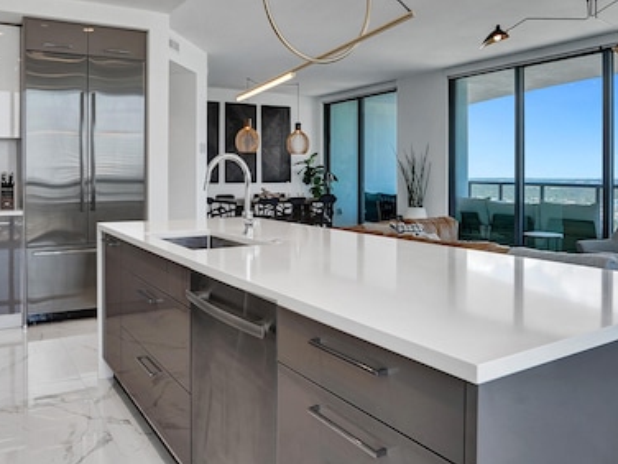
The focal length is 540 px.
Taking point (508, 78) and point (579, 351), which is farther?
point (508, 78)

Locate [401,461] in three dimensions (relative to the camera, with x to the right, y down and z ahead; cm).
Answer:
(17, 43, 112)

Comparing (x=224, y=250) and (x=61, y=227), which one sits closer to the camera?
(x=224, y=250)

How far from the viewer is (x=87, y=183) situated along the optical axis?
4278mm

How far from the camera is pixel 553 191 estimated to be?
23.5 ft

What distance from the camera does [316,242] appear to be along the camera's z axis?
254 cm

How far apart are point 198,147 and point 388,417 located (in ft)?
17.9

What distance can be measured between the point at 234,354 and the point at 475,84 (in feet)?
23.5

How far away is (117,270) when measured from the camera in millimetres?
2854

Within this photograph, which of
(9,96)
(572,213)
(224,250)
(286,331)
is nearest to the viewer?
(286,331)

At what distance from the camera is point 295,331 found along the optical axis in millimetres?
1405

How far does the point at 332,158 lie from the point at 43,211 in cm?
736

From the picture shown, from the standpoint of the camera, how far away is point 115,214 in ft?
14.6

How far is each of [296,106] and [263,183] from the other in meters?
1.71

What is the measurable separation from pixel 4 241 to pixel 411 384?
3899 mm

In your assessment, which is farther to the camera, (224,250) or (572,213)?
(572,213)

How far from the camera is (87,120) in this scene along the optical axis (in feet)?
13.8

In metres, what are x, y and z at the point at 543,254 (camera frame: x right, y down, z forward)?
(1.71, 0.14, 4.38)

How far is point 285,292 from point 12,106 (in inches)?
149

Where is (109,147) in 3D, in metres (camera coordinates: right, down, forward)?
(-1.71, -0.72, 4.35)

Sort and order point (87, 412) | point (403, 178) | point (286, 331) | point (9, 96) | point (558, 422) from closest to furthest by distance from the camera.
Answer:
point (558, 422), point (286, 331), point (87, 412), point (9, 96), point (403, 178)

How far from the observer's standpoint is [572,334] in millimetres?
1166

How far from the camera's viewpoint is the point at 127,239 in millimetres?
2604
